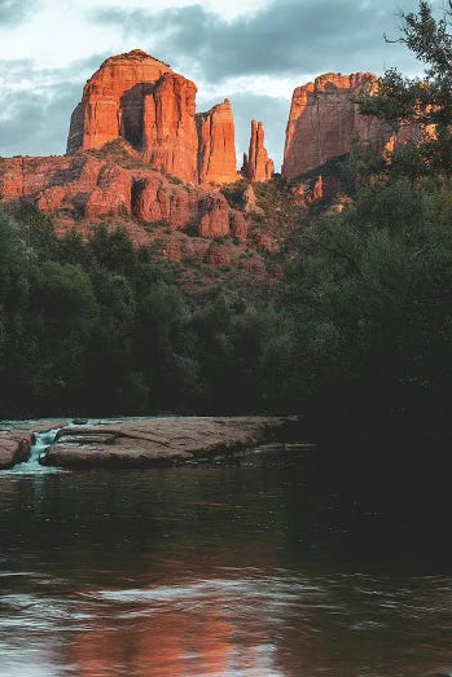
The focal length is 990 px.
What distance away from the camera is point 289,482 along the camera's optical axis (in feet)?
95.4

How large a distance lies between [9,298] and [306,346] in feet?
50.0

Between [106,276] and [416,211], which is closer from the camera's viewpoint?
[416,211]

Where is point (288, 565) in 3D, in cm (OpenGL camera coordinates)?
(101, -367, -1594)

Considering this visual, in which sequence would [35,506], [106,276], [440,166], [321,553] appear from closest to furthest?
1. [321,553]
2. [35,506]
3. [440,166]
4. [106,276]

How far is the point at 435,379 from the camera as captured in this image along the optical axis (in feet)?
111

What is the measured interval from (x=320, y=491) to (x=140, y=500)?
17.3ft

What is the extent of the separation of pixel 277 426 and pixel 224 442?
924 centimetres

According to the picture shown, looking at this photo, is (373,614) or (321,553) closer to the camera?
(373,614)

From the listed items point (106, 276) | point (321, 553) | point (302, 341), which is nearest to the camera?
point (321, 553)

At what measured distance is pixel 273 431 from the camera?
46.0 meters

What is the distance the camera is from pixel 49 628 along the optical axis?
11527mm

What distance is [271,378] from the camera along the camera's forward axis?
65.8 metres

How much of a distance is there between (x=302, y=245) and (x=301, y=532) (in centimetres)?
3763

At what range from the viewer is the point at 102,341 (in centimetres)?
6104

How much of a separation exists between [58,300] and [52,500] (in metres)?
34.2

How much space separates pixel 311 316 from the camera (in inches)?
2129

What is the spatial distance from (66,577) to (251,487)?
13.0 meters

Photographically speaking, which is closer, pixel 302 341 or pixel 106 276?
pixel 302 341

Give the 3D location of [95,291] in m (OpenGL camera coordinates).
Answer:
(-8.62, 3.06, -65.98)

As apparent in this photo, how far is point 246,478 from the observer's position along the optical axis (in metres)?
29.9

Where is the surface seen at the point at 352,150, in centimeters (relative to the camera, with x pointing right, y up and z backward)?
(557, 823, -4371)

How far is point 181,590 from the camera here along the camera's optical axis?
1382 cm
